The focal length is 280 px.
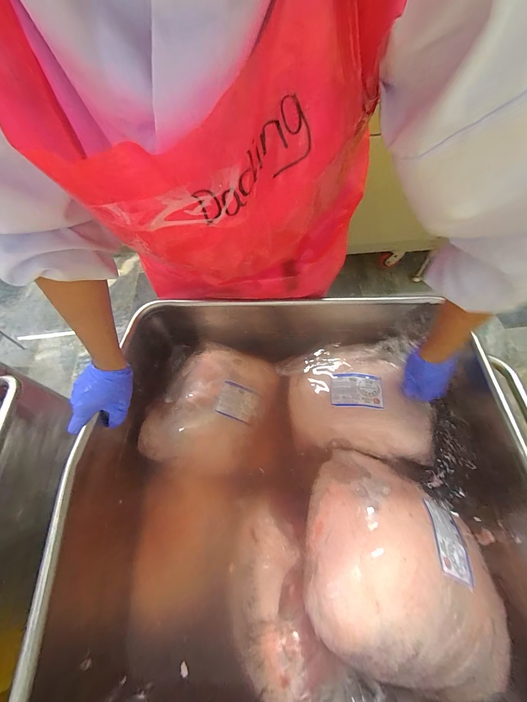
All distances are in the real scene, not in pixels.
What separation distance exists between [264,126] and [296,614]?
2.013 feet

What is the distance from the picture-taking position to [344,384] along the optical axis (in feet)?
1.973

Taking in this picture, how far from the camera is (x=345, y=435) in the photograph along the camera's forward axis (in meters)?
0.559

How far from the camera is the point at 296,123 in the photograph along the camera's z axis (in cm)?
16.4

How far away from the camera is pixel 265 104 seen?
0.150m

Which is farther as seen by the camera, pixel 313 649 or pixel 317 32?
pixel 313 649

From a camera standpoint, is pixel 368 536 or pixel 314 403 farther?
pixel 314 403

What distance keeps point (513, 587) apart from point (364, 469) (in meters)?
0.275

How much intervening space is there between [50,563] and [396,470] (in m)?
0.558

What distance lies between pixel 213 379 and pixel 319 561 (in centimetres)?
38.4

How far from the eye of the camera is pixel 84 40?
13.1 centimetres

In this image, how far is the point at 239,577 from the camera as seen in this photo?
0.482 meters

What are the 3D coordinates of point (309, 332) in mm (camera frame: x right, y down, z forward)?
(120, -49, 731)

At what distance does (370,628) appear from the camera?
359 millimetres

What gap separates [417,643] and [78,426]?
0.557 m

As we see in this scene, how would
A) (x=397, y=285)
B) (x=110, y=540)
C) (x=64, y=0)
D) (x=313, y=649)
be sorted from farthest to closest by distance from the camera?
(x=397, y=285) → (x=110, y=540) → (x=313, y=649) → (x=64, y=0)

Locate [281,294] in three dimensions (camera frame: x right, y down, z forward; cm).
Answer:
(3.3, -10.7, 52.4)

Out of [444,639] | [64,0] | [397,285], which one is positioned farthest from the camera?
[397,285]

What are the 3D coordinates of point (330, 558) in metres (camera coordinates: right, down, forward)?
(0.100, 0.310, 0.418)

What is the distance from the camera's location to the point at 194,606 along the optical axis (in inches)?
19.40

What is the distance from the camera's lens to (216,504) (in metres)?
0.583

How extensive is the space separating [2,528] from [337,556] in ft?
2.182
